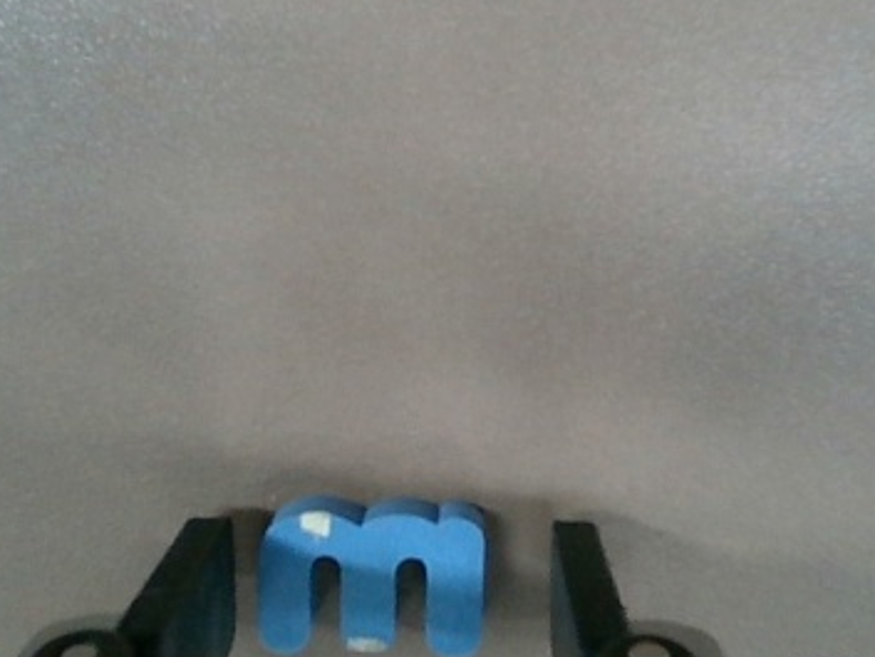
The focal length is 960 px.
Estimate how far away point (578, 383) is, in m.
0.156
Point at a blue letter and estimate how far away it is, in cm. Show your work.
Position in the image: (373, 541)
Edge pixels: (370, 650), (375, 507)
Size in pixels = √((375 - 370)² + (650 - 507)²) = 143 px
Actual size ≈ 2.4 cm
Depth = focal length · actual size / size in pixels = 960 · 2.4 / 143 = 16.1 cm
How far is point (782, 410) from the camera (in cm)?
15.7
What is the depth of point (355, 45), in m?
0.151
